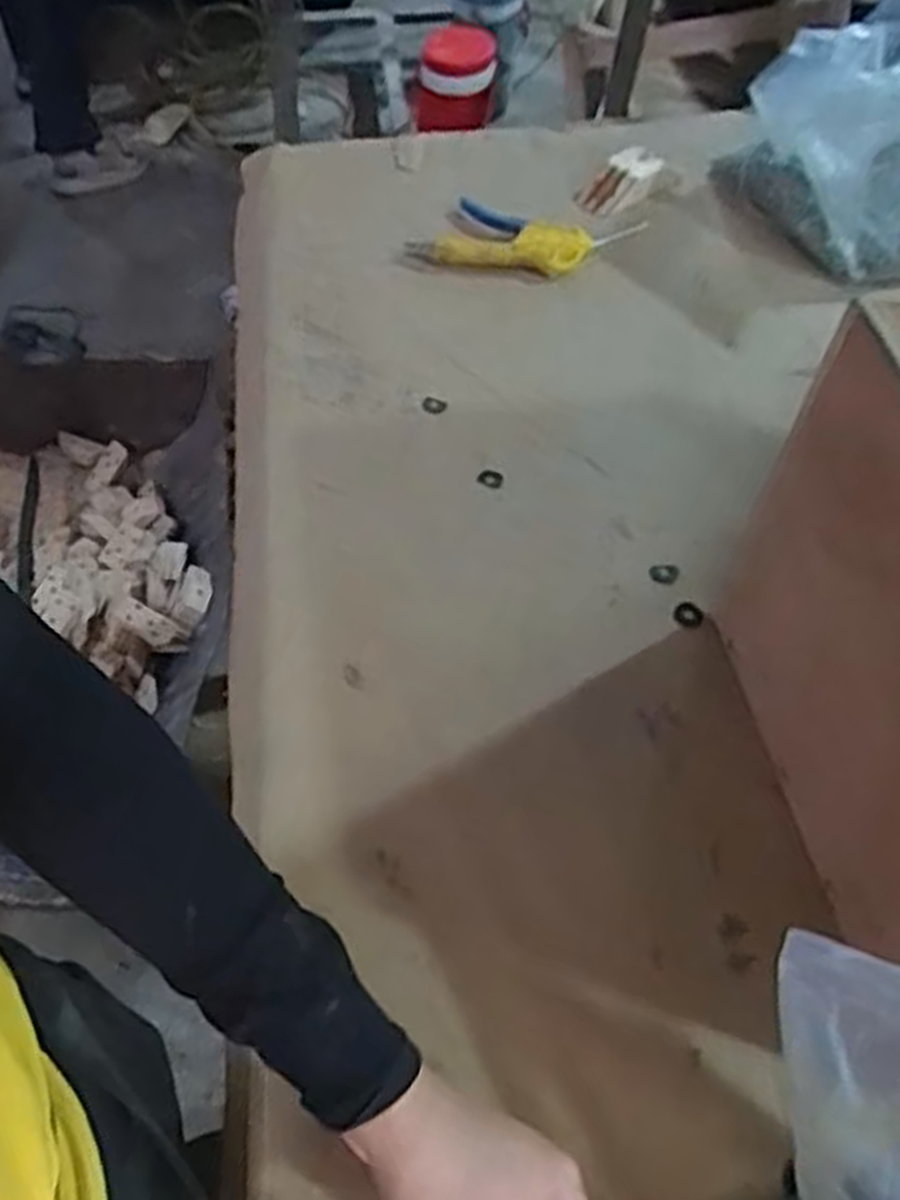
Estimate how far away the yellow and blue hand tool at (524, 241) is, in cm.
86.8
